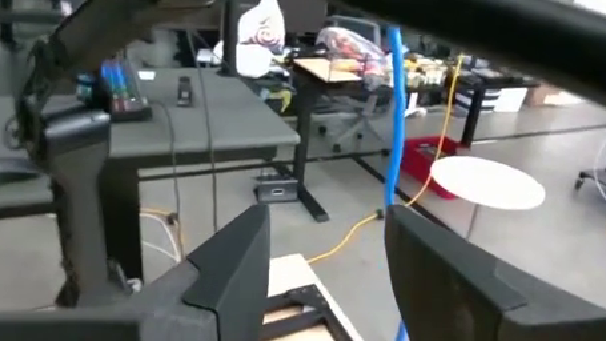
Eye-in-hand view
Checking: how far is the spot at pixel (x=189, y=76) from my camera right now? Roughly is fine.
I'd estimate 124 centimeters.
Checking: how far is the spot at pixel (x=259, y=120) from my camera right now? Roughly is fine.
I'd estimate 100 centimeters.
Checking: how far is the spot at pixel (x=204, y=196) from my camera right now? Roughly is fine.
I'd estimate 261 centimeters.
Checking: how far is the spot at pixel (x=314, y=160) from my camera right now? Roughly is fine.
I'd estimate 320 centimeters.
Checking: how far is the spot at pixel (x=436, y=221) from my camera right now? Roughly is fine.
I'd estimate 259 centimeters.
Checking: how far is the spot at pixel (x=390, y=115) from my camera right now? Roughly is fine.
I'd estimate 374 centimeters.
